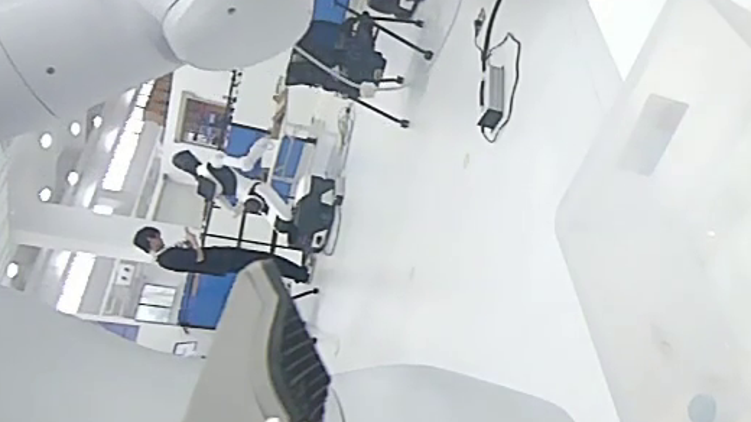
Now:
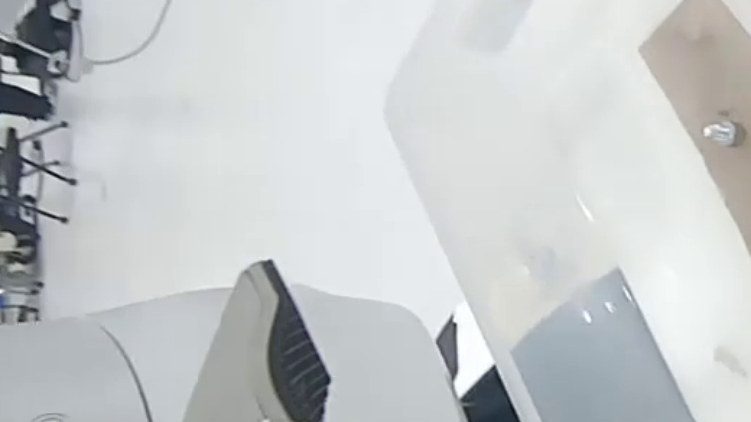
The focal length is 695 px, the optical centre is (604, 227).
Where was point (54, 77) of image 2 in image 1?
[314, 251]
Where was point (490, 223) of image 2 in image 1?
[628, 313]
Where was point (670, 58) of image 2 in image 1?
out of view
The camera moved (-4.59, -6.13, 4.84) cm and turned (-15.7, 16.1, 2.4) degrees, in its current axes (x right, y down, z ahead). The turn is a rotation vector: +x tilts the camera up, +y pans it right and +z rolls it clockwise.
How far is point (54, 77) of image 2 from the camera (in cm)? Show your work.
Match in image 1: (314, 251)
Lens distortion: too large to triangulate
Estimated depth ≈ 395.6 cm
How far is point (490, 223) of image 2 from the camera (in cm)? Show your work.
Match in image 1: (628, 313)
Lens distortion: small
Corrected for the turn = (628, 313) rotated by (15.7, -16.1, -2.4) degrees = (427, 123)
Parallax in y = 123 - 223 = -100 px
Pixels from centre = 123 - 227 = -104 px
Depth = (focal length · move down - pixels from centre · move ahead) / parallax = (695 · (-6.13) - (-104) · 4.84) / (-100) = (-4260.35 - (-503.36)) / (-100) = -3756.99 / (-100) = 37.6 cm
